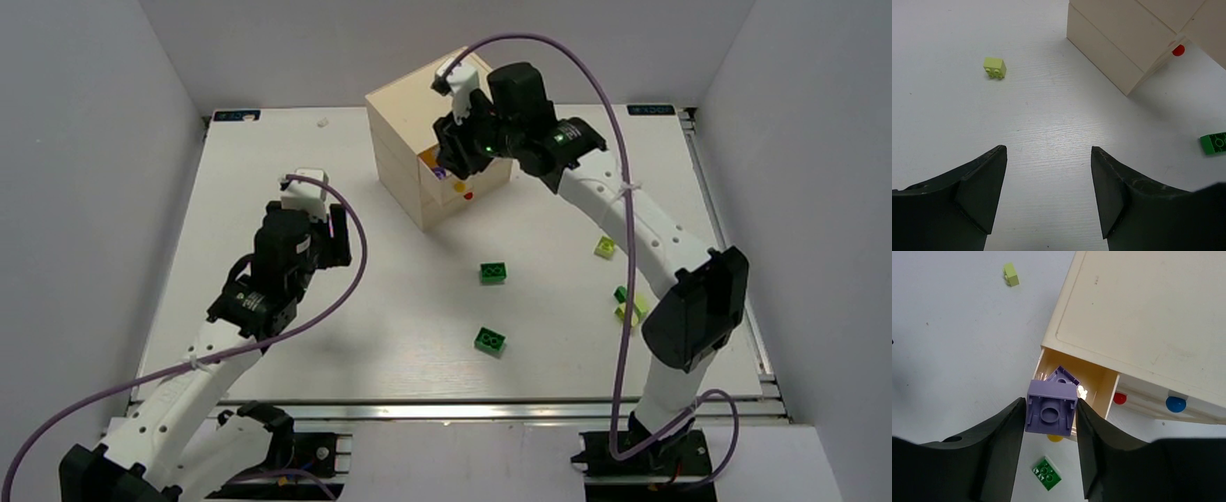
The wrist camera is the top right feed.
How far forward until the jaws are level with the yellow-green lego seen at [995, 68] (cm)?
22.2
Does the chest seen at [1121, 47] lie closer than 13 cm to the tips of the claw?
Nope
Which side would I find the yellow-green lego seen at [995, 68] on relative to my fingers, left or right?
left
